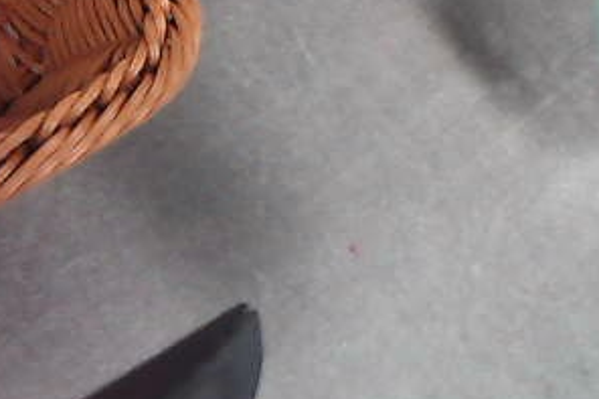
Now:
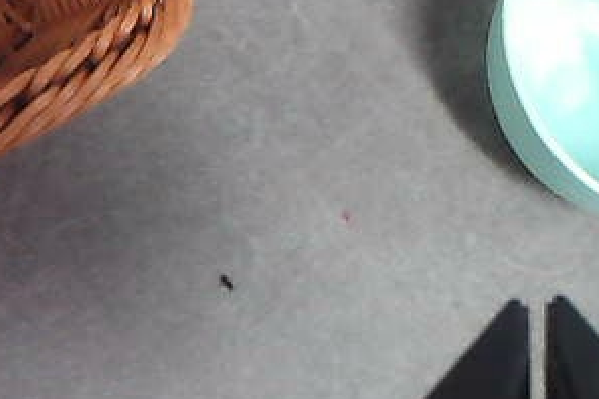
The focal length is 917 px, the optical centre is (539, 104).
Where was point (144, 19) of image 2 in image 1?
[152, 60]
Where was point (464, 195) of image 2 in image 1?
[469, 226]
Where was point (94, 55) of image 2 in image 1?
[102, 97]
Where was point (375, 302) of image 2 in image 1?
[382, 335]
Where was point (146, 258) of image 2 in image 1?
[155, 295]
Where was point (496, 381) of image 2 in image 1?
on the gripper
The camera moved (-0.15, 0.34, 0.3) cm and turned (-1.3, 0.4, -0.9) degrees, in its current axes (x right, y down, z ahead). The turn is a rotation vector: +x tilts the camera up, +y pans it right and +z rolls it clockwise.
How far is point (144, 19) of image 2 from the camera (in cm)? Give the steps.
Match in image 1: (152, 60)
Lens distortion: small
With the camera's turn undone = (152, 60) rotated by (1.3, -0.4, 0.9) degrees = (145, 33)
Shift in y = 33 - 19 = 14 px
Pixels from centre = 33 - 104 = -71 px
Depth = (focal length × move down - pixels from centre × move ahead) / shift = (917 × 0.34 - (-71) × 0.3) / 14 = (311.78 - (-21.3)) / 14 = 333.08 / 14 = 23.8 cm
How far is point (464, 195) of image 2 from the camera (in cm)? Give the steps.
Match in image 1: (469, 226)
Lens distortion: small
With the camera's turn undone = (469, 226) rotated by (1.3, -0.4, 0.9) degrees = (461, 204)
Shift in y = 204 - 195 = 9 px, too small to triangulate
Depth ≈ 33.2 cm
